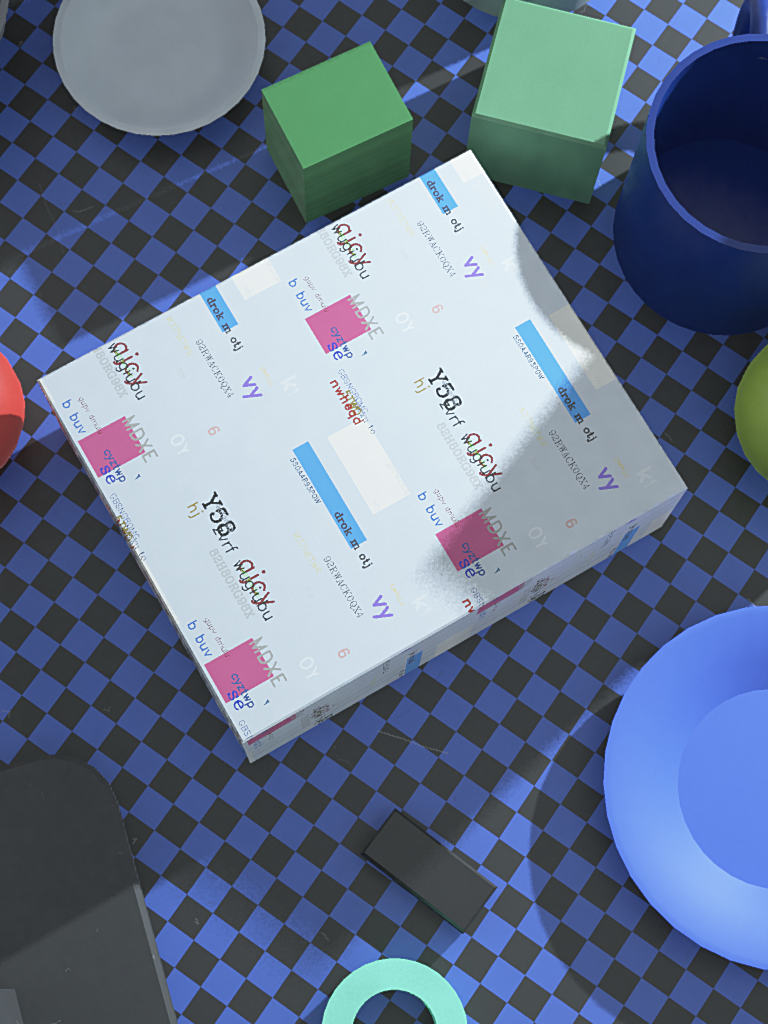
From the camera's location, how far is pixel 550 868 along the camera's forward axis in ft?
2.364

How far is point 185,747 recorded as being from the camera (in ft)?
2.393

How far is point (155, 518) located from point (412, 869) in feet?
0.545

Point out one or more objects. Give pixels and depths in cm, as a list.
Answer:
- bowl (158, 59): 79.9 cm
- block (429, 871): 70.8 cm

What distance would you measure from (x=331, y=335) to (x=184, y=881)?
0.717 feet

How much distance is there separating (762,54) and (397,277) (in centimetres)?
16.8

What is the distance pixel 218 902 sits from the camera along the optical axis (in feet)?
2.344

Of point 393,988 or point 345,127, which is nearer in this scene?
point 393,988

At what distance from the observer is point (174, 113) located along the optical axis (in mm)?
792

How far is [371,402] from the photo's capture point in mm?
702

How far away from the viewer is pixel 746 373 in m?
0.734

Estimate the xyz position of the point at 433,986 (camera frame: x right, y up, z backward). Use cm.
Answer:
(1.8, -17.7, -69.0)

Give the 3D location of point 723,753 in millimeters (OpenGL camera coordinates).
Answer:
(134, -95, -729)

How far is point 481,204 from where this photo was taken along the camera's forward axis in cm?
72.3

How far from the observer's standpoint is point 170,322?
2.323ft

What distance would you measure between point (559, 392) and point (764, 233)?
144 millimetres

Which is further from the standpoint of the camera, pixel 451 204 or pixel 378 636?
pixel 451 204

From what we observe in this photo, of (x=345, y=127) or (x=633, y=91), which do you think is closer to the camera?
(x=345, y=127)
